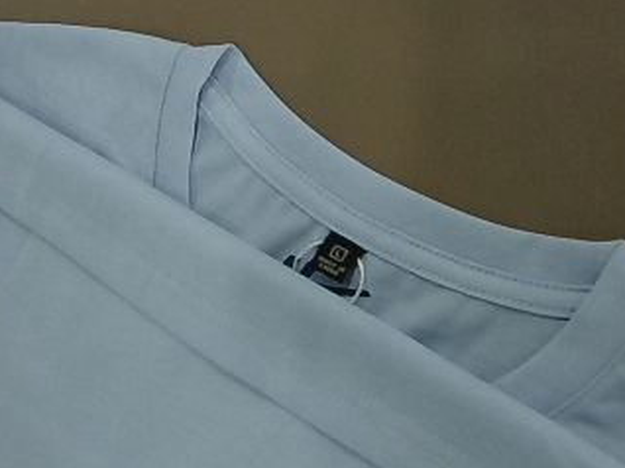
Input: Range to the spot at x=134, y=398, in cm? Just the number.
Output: 34.0
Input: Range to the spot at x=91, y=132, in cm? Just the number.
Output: 36.3
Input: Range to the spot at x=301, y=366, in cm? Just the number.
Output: 31.1
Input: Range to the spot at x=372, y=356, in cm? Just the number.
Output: 30.1
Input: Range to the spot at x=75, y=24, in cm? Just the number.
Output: 37.6
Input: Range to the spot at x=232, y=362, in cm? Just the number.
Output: 32.3
